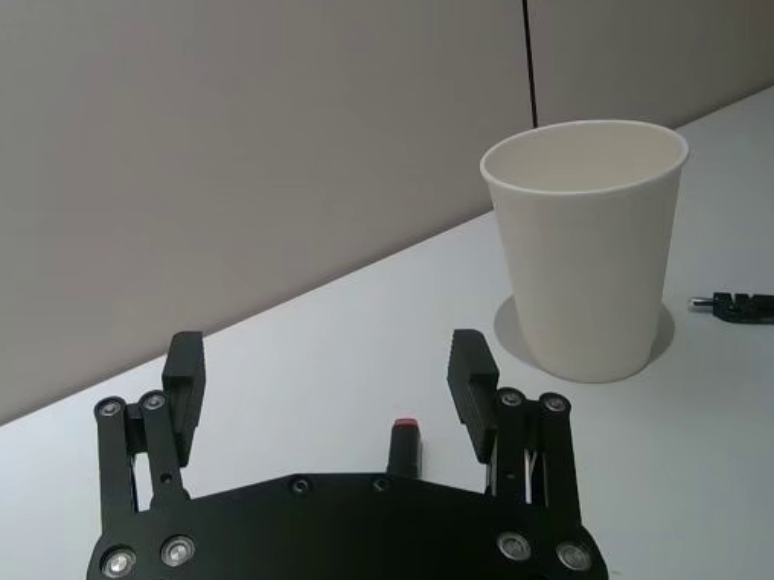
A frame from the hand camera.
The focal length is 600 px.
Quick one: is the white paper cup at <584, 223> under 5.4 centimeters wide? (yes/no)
no

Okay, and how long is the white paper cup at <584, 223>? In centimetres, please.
My estimate is 13.2 centimeters.

